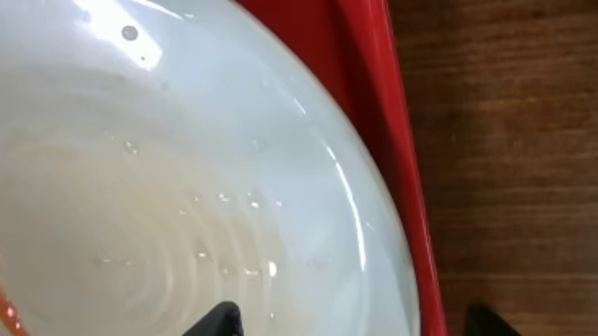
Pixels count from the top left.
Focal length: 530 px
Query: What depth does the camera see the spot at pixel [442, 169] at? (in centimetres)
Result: 12.5 cm
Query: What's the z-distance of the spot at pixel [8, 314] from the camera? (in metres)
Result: 0.171 m
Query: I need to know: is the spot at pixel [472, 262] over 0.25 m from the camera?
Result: no
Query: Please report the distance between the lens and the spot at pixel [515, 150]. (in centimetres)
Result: 11.9 cm
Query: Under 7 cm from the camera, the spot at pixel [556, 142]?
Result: no
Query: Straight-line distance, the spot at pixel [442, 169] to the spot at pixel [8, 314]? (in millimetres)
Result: 137 mm
